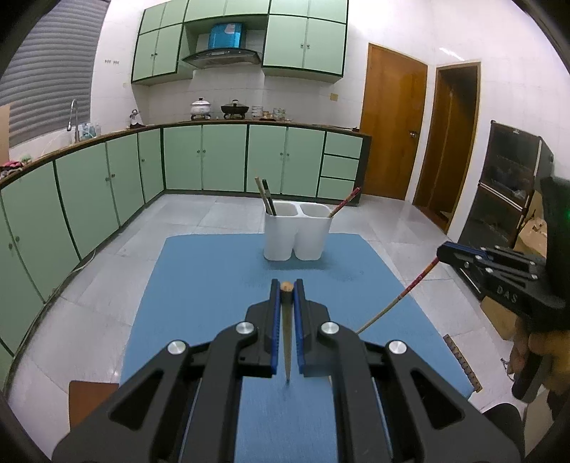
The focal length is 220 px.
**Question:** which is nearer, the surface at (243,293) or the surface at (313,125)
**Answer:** The surface at (243,293)

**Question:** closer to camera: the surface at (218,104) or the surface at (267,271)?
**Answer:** The surface at (267,271)

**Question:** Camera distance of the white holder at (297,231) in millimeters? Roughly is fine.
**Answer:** ~492 millimeters

